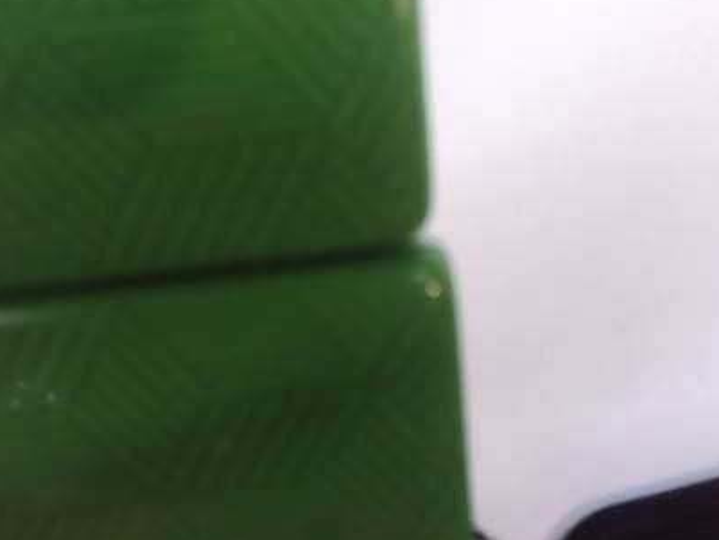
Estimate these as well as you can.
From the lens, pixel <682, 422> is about 0.113 meters away.
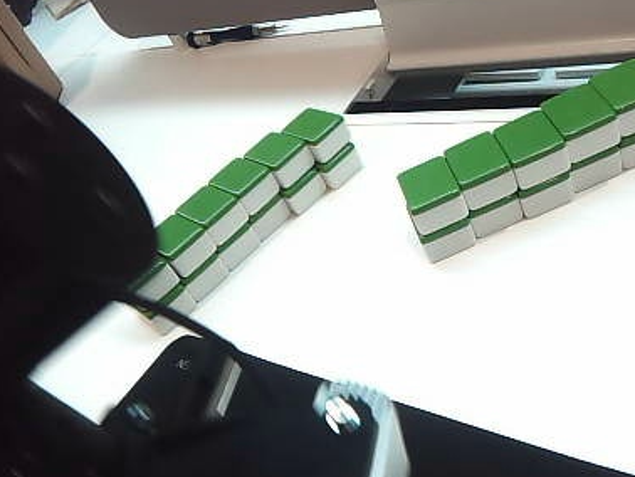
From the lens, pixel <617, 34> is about 0.585 meters away.
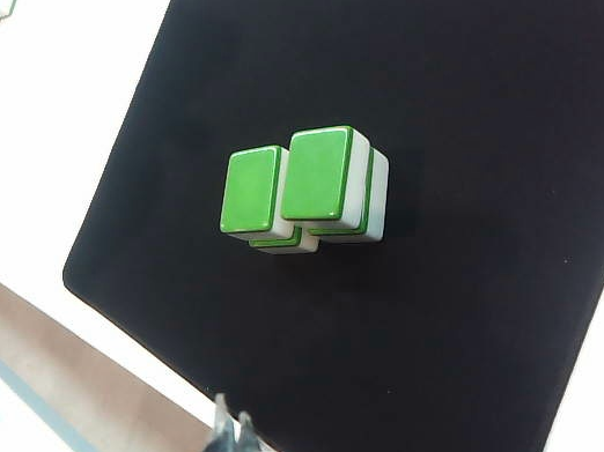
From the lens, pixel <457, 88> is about 0.259 meters away.
